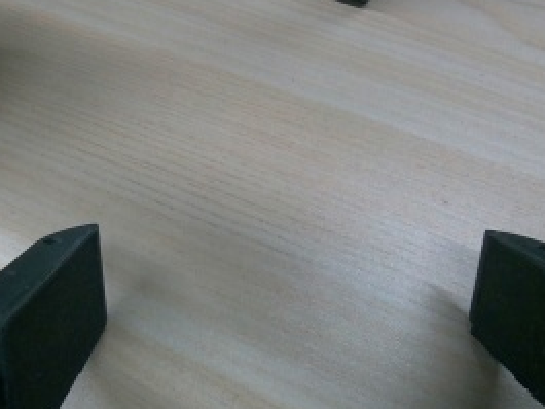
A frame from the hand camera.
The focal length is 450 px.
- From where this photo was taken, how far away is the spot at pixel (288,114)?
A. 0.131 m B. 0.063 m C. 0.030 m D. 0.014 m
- A
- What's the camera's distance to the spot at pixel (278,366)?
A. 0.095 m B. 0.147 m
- A
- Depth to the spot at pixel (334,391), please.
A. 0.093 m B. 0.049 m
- A
